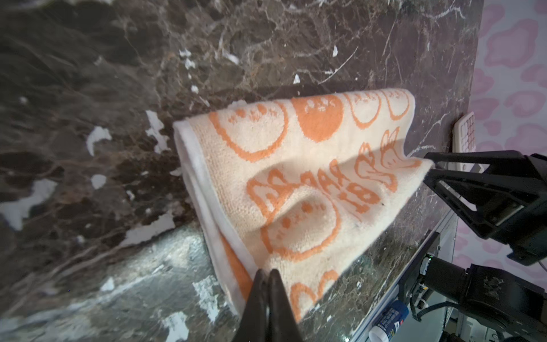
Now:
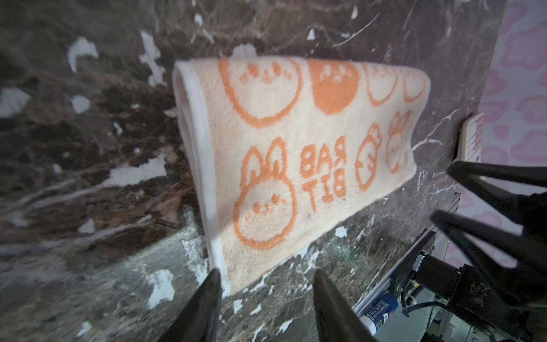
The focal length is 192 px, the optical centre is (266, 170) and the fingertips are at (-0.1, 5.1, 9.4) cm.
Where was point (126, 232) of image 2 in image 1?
[142, 283]
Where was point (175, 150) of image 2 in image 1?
[181, 204]
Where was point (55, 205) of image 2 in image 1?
[80, 271]
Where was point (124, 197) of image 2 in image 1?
[138, 253]
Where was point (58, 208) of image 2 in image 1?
[83, 273]
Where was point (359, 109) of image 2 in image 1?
[347, 133]
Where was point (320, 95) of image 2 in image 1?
[308, 125]
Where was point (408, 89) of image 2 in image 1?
[394, 108]
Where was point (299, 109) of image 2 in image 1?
[289, 140]
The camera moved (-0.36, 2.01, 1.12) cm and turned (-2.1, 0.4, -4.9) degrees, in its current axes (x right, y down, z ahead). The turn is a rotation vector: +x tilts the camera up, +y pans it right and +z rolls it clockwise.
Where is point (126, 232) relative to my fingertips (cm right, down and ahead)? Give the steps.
In image 1: (142, 283)
Lens distortion: small
Without the rotation = (142, 283) rotated by (2.1, -0.4, 4.9) degrees = (134, 263)
Disparity in y = 263 - 232 = 31 px
Pixels from centre = 263 - 170 = 93 px
Depth = (focal length · move down - pixels from centre · move ahead) / disparity = (192 · 2.01 - 93 · 1.12) / 31 = (385.92 - 104.16) / 31 = 281.76 / 31 = 9.1 cm
Right of the camera ≈ -6.6 cm
Down from the camera ≈ 2.7 cm
Offset = (right, down, depth) - fingertips = (-6.6, 2.7, 9.1) - (-0.1, 5.1, 9.4) = (-6.5, -2.4, -0.3) cm
Between the fingers? no
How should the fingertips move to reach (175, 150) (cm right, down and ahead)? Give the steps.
In image 1: (181, 204)
Lens distortion: small, but non-square pixels can throw off triangulation
Depth ≈ 10.2 cm
Right of the camera = (x - centre x) · depth / focal length = (175 - 266) · 10.2 / 192 = -4.8 cm
Down from the camera = (y - centre y) · depth / focal length = (150 - 170) · 10.2 / 192 = -1.1 cm
Offset = (right, down, depth) - fingertips = (-4.8, -1.1, 10.2) - (-0.1, 5.1, 9.4) = (-4.7, -6.2, 0.8) cm
Between the fingers? no
